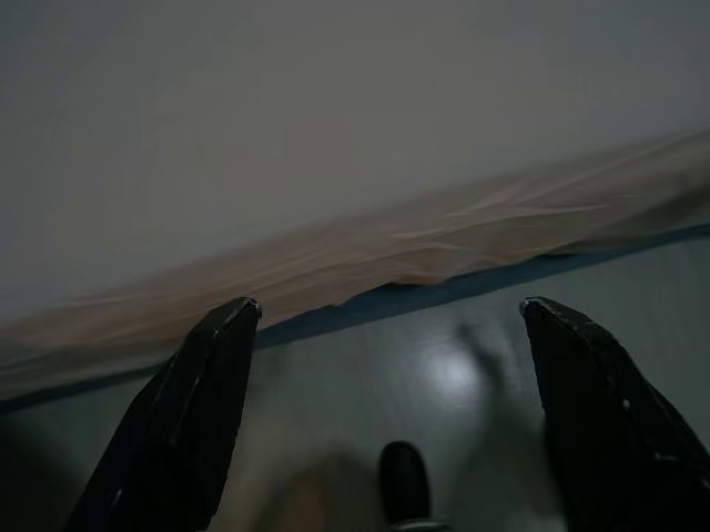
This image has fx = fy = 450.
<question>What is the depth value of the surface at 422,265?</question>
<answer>33.0 centimeters</answer>
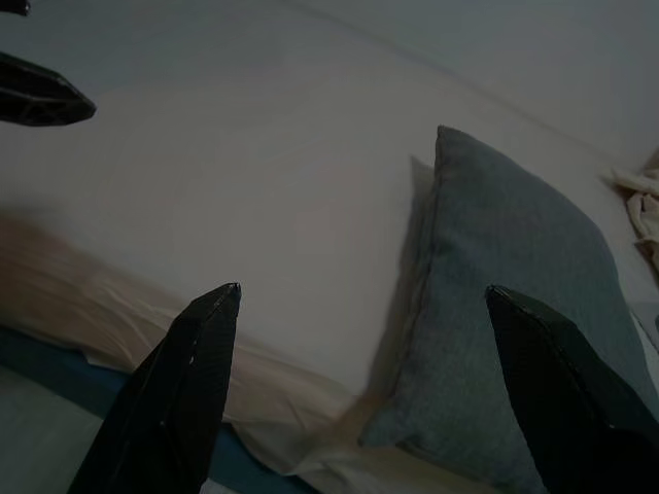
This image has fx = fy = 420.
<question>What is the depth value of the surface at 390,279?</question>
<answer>44.3 centimeters</answer>
